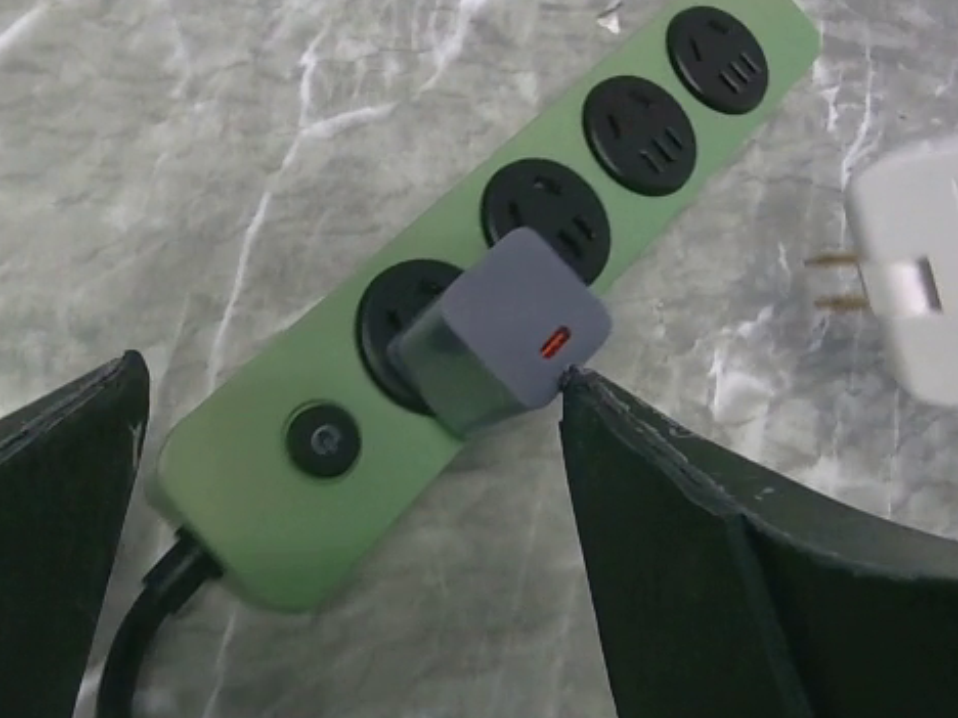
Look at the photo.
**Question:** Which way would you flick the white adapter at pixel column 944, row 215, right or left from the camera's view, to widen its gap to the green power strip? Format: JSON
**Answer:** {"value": "right"}

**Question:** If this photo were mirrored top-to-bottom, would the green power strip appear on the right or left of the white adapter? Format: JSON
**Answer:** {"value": "left"}

